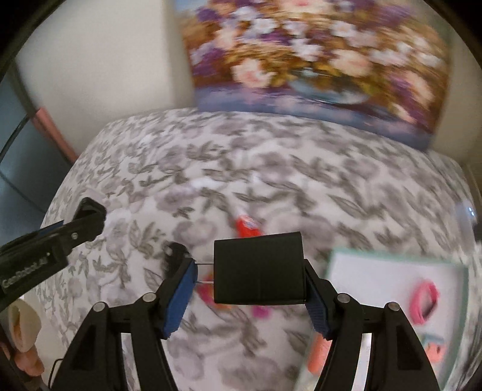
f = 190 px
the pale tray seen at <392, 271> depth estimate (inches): 7.1
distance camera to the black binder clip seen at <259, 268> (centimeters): 9.6
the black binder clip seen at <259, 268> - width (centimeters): 5.0
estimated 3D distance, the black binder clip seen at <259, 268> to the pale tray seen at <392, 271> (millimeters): 215
